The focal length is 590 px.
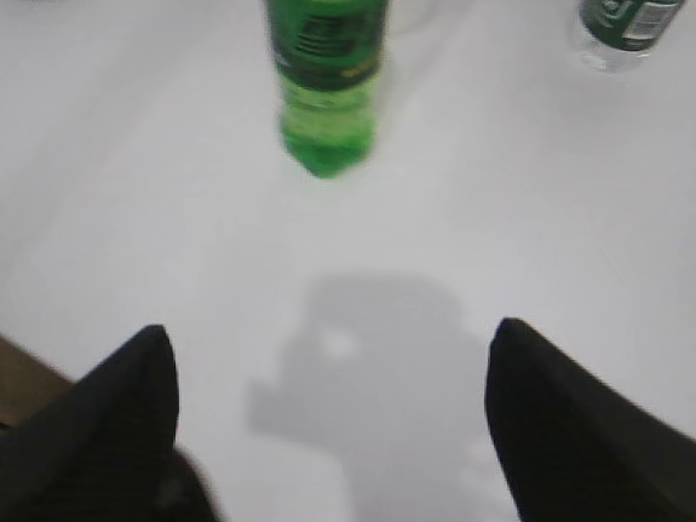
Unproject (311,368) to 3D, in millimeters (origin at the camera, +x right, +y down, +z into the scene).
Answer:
(-18, 55, 303)

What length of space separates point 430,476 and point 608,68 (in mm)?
269

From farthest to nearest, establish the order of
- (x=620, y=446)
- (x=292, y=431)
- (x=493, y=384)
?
(x=292, y=431) → (x=493, y=384) → (x=620, y=446)

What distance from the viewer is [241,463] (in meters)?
0.286

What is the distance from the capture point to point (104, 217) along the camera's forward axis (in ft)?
1.019

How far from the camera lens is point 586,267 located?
13.37 inches

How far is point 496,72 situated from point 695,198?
142 millimetres

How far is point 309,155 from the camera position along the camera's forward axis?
1.050 feet

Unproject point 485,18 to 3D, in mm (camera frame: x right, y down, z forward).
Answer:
(89, -156, 382)

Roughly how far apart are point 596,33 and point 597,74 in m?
0.035

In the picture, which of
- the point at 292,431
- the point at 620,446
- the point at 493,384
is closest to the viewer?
the point at 620,446

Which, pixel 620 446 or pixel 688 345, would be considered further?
pixel 688 345

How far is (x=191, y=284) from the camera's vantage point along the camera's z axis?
0.307 m

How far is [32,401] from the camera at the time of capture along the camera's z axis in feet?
0.920

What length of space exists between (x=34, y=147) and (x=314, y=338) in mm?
180

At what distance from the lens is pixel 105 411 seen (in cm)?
8.7

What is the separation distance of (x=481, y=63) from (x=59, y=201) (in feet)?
0.850

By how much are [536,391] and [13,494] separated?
75 millimetres

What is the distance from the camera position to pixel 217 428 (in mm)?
289

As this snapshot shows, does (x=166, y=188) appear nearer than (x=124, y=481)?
No

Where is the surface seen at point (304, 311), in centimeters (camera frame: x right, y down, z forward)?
(-2.3, 2.7, 31.1)

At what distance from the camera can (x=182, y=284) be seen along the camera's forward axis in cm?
30.6

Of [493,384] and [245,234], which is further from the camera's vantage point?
[245,234]
